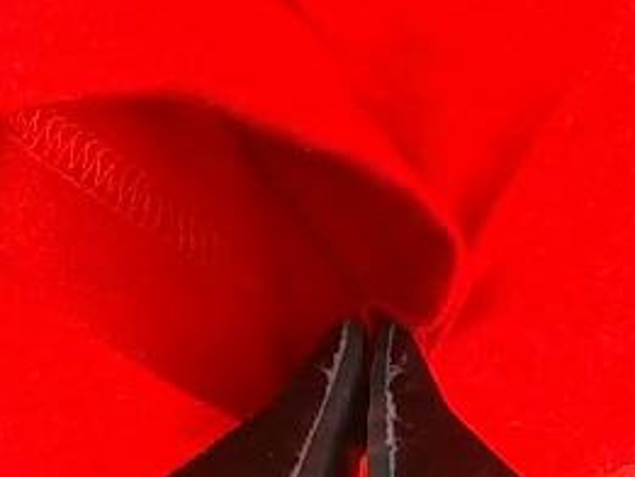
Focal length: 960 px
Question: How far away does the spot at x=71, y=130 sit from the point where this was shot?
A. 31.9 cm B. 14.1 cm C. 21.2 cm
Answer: B

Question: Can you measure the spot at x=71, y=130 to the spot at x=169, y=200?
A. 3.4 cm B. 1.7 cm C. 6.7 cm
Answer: B

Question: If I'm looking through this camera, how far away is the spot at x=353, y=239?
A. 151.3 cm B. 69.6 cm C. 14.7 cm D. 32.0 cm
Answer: C

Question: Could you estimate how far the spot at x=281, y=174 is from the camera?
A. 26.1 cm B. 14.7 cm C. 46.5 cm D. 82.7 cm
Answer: B

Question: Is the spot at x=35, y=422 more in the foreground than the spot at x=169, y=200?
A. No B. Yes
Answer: A

